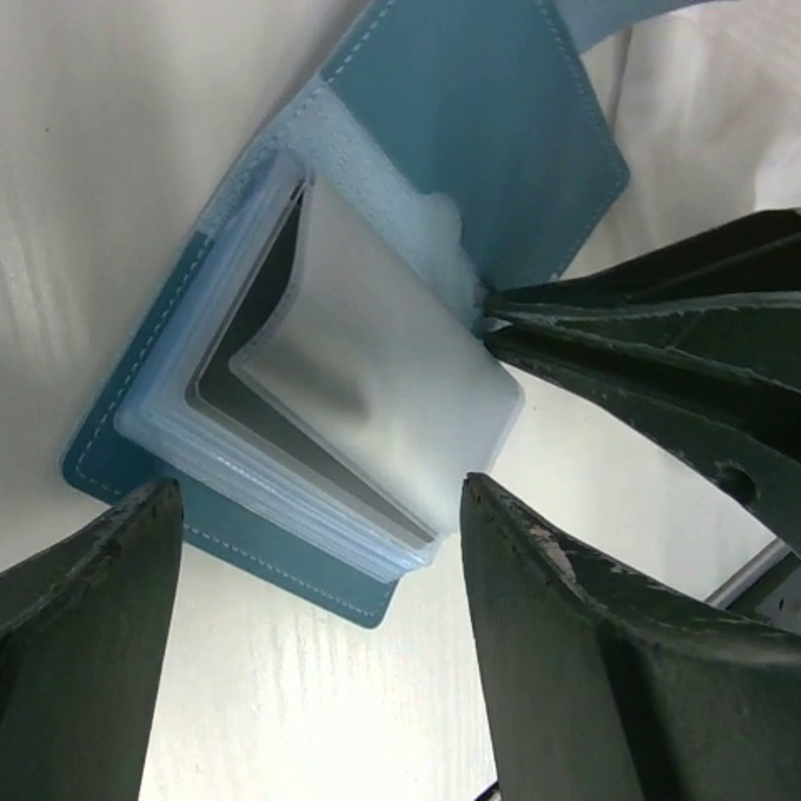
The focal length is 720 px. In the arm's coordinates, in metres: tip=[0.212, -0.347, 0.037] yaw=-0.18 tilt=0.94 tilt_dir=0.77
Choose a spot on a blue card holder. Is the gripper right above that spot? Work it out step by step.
Blue card holder: at (448, 120)
Where the gripper would land: (295, 484)
Error right in the picture ≈ 0.053 m
Error up in the picture ≈ 0.083 m
Picture right, in the arm's axes = (cos(yaw), sin(yaw)) = (cos(-0.18), sin(-0.18)) = (0.984, -0.179)
Picture up, in the arm's axes = (-sin(yaw), cos(yaw)) = (0.179, 0.984)
Move = error right * picture right + error up * picture up = 0.053 * (0.984, -0.179) + 0.083 * (0.179, 0.984) = (0.067, 0.072) m
Target = tip + move = (0.212, -0.347) + (0.067, 0.072) = (0.279, -0.275) m
Length of the move = sqrt(0.067^2 + 0.072^2) = 0.098 m
Lined up (within 0.02 m)? 0.098 >= 0.02, so no
